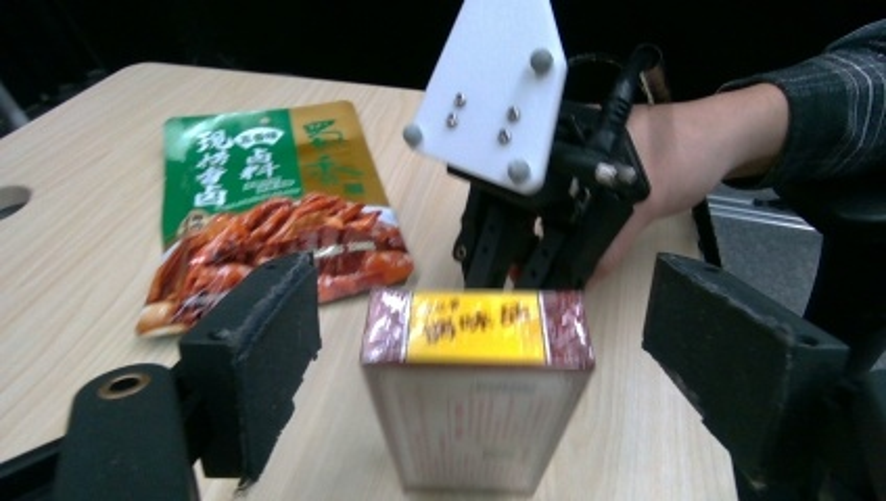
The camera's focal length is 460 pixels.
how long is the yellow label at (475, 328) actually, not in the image ~3.7 cm
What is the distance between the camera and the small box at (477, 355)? ~12.1 cm
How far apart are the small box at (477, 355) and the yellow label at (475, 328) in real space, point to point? ~0.8 cm
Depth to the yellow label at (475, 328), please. ~12.7 cm
